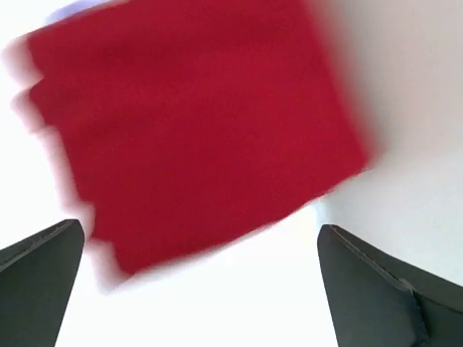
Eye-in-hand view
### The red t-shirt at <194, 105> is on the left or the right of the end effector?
Left

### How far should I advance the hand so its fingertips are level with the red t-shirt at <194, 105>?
18.7 cm

